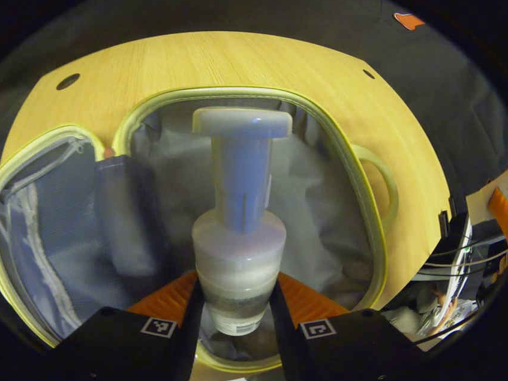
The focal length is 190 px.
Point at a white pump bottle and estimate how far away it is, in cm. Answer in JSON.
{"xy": [239, 232], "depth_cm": 8.7}
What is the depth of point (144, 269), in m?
0.125
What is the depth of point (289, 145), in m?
0.225
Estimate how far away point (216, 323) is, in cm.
12.5
